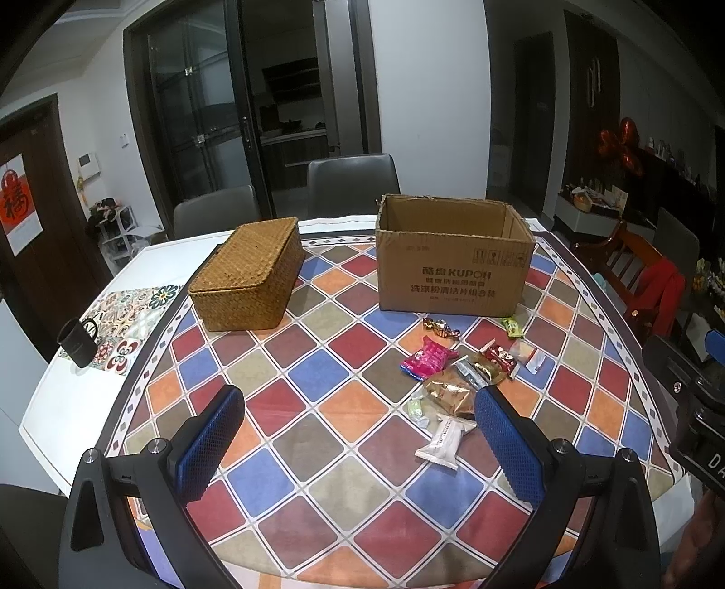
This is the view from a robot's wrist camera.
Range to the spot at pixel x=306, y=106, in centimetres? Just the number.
286.2
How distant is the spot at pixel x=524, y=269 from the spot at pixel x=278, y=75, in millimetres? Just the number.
3779
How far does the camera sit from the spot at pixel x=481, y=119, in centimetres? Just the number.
112.0
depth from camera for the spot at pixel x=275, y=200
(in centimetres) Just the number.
317.5
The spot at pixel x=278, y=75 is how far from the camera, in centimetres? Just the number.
247.9
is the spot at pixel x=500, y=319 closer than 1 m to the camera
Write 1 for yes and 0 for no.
1
